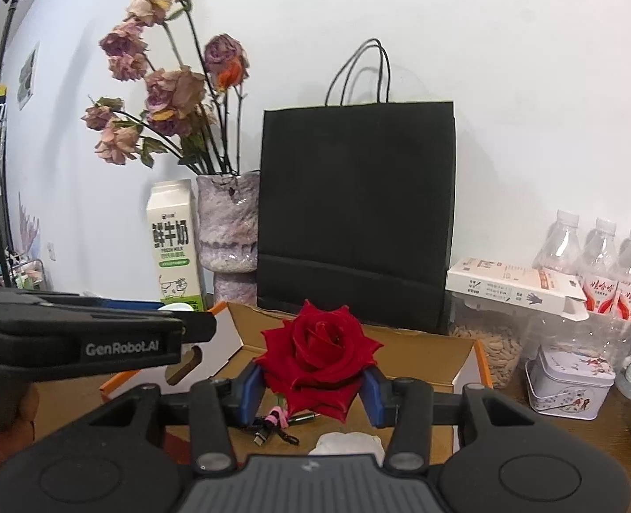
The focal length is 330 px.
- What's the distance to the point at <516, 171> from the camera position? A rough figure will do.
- Roughly 370 millimeters
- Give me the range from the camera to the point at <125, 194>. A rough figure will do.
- Roughly 769 millimeters
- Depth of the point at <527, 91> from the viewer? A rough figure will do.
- Roughly 332 millimeters
